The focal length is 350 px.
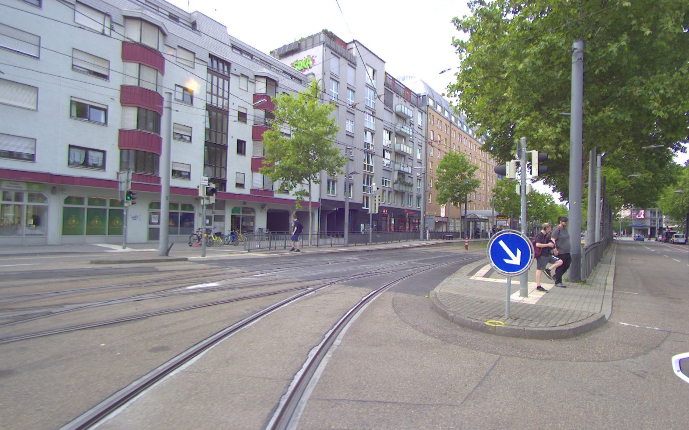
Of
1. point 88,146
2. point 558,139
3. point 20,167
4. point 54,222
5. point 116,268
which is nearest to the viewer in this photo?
point 116,268

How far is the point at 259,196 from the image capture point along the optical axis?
102 feet

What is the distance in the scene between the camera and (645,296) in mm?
8188

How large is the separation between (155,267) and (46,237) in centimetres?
1456

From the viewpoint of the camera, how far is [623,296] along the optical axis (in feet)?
25.9

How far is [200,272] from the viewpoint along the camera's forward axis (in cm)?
997

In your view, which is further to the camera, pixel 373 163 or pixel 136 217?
pixel 373 163

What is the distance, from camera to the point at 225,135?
29.9 meters

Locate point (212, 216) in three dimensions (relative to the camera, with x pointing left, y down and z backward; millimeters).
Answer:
(10936, -78, -28763)

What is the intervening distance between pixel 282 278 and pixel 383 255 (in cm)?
916

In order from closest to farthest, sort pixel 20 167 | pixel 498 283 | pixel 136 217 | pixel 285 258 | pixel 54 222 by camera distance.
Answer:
pixel 498 283, pixel 285 258, pixel 20 167, pixel 54 222, pixel 136 217

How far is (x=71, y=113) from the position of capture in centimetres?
2126

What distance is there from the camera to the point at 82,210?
850 inches

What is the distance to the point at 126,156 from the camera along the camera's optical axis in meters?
23.1

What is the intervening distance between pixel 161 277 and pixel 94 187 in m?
17.1

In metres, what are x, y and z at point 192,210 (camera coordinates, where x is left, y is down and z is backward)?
(11.92, -0.50, -27.24)

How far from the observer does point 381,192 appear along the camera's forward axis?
5083cm

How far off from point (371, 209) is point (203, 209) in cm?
1339

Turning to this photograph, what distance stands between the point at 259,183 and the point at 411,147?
3343 cm

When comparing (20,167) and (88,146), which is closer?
(20,167)

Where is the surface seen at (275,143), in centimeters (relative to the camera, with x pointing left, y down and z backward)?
(401, -399, -1990)

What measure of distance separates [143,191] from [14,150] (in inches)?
267

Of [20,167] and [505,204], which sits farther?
[505,204]
